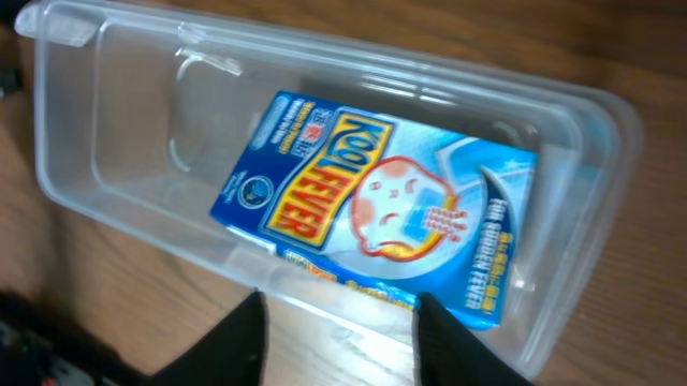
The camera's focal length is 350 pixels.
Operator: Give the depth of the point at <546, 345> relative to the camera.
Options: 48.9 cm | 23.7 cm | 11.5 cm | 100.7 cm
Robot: 23.7 cm
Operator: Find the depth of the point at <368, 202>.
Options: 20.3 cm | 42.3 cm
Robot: 20.3 cm
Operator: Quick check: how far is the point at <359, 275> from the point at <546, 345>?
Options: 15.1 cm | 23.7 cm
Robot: 15.1 cm
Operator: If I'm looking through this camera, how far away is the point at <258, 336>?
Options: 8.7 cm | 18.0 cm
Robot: 8.7 cm
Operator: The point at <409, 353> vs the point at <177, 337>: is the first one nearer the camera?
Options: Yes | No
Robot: Yes
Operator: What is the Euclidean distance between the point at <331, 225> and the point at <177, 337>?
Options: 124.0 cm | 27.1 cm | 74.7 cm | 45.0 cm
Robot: 27.1 cm
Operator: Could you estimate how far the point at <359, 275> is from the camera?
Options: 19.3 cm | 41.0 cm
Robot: 19.3 cm
